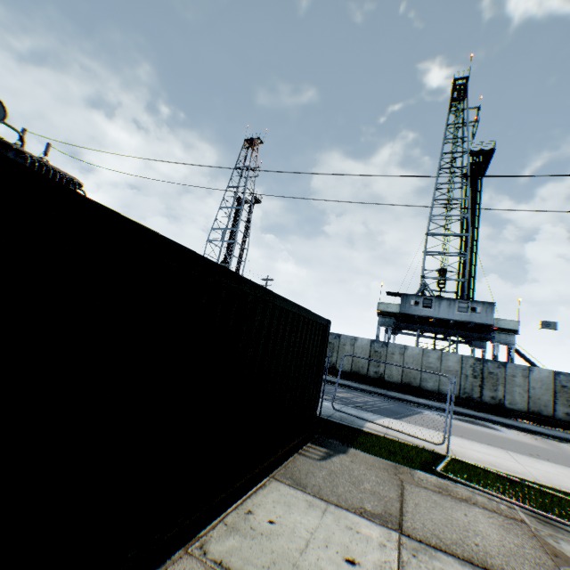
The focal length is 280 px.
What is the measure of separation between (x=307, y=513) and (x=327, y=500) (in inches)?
23.0

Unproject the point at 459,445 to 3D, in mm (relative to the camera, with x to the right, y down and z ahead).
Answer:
(5623, 5191, 9203)

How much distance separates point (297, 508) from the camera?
4.12 metres

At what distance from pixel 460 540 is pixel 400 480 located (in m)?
1.66

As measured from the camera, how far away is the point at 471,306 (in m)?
23.0

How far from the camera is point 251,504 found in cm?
400

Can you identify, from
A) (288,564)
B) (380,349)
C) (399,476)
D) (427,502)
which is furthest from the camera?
(380,349)

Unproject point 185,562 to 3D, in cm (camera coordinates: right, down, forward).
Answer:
(-99, 277, 284)

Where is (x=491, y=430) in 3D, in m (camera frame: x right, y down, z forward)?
(10.05, 7.10, 13.89)

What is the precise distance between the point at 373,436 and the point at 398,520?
407 cm

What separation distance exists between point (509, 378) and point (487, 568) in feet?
63.3

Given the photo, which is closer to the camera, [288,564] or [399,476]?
[288,564]

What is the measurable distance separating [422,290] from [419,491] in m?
28.3

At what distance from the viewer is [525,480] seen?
283 inches

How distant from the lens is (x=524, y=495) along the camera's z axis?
20.3 ft

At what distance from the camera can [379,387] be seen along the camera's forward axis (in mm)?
21141

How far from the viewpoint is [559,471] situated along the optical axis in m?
8.47

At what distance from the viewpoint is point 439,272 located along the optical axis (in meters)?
30.4

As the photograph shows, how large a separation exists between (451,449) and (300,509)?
686 centimetres

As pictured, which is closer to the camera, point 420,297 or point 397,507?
point 397,507

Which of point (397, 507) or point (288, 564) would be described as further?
point (397, 507)

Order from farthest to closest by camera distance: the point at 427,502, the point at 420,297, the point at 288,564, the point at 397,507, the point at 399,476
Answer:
the point at 420,297
the point at 399,476
the point at 427,502
the point at 397,507
the point at 288,564

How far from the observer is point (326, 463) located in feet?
19.2
